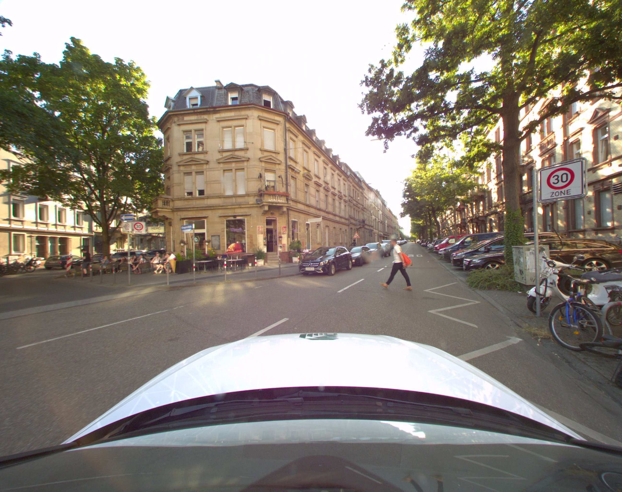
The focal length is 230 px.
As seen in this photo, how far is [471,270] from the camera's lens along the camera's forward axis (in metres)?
8.54

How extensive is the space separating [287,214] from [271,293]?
1285 cm

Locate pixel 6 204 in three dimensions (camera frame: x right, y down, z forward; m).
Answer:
(-29.04, -3.77, 21.90)

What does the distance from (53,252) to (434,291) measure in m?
39.1

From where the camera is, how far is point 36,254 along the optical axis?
2457 cm

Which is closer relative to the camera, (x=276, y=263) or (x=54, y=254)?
(x=276, y=263)

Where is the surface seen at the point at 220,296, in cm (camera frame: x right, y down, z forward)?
(-316, 171, 773)

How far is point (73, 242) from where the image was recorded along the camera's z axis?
96.8 ft

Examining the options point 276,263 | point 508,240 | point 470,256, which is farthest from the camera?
point 276,263

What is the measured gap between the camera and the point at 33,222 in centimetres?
2435

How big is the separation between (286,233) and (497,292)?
595 inches

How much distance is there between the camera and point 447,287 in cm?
791

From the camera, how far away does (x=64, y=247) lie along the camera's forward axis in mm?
28604

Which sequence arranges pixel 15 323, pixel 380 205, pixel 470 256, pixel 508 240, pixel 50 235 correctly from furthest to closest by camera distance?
pixel 380 205
pixel 50 235
pixel 470 256
pixel 508 240
pixel 15 323

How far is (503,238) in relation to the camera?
8039mm

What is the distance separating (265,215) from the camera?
18678mm

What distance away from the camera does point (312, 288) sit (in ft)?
27.3

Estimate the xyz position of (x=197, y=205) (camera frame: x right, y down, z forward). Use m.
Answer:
(-9.48, -3.13, 18.73)

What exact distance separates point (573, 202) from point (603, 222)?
297cm

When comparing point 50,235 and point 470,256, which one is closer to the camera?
point 470,256

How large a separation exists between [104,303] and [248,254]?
1010cm

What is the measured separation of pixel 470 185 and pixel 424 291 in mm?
14478
